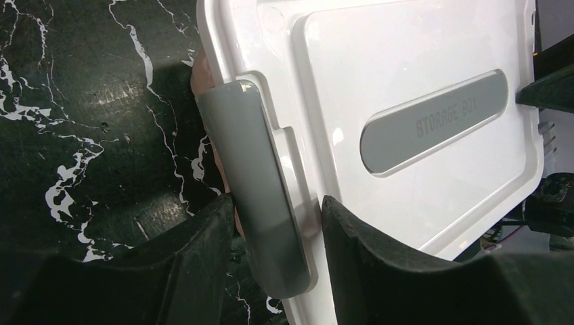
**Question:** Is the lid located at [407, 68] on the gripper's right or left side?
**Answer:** right

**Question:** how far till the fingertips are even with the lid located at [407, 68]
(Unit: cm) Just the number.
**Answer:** 7.3

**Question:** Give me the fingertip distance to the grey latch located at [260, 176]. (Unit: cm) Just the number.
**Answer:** 3.0

